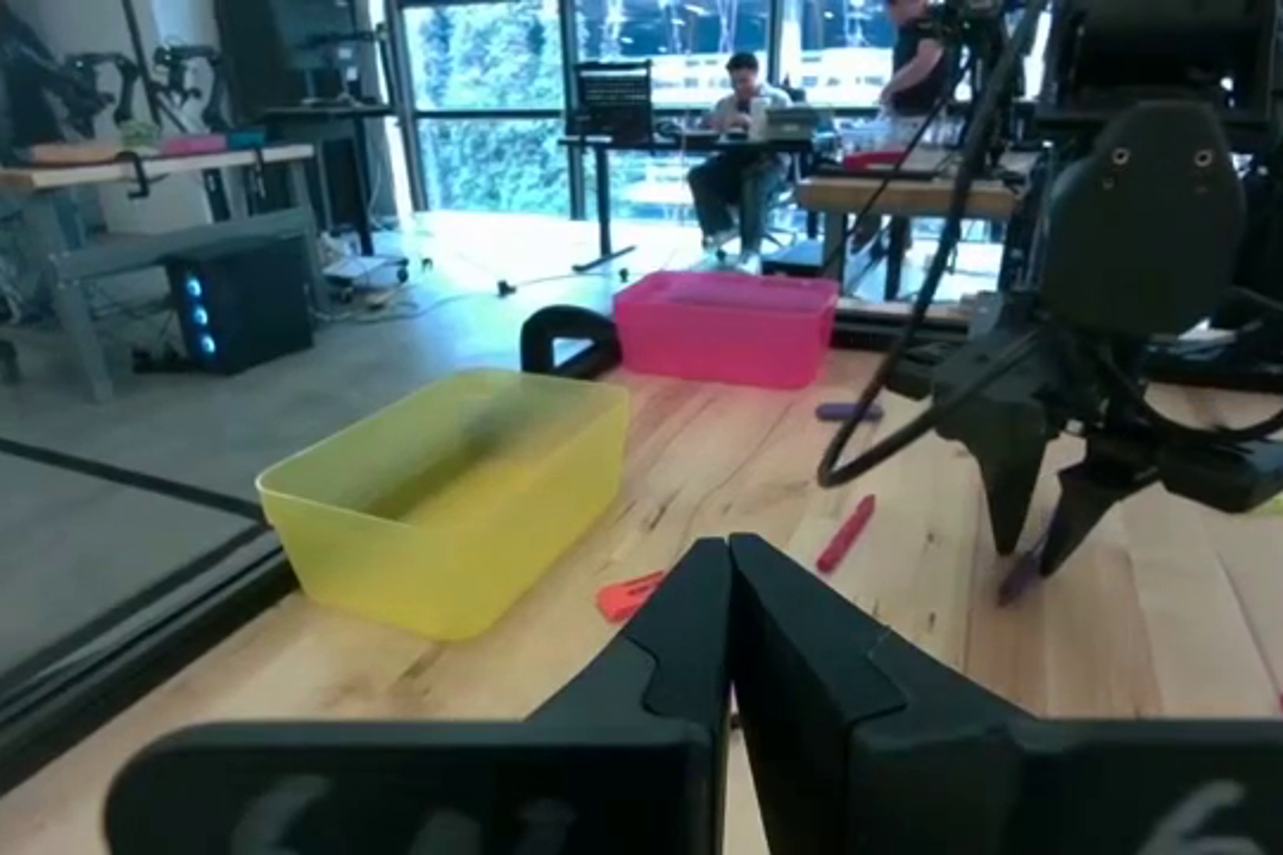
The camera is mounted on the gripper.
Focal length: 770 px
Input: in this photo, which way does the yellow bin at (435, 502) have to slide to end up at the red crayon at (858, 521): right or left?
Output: right
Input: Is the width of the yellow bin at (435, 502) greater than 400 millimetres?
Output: no
